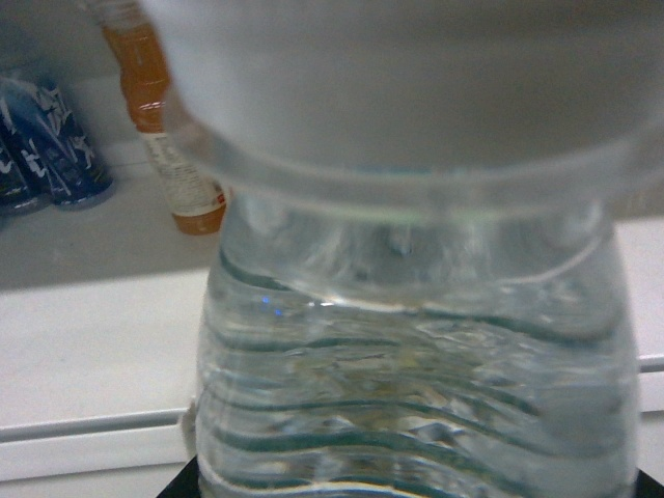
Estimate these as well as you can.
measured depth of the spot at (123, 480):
9.9 inches
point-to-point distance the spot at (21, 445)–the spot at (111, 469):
2.1 inches
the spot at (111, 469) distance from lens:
10.1 inches
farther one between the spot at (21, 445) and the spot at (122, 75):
the spot at (122, 75)
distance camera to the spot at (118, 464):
9.9 inches
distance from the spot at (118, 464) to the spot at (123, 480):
0.4 inches
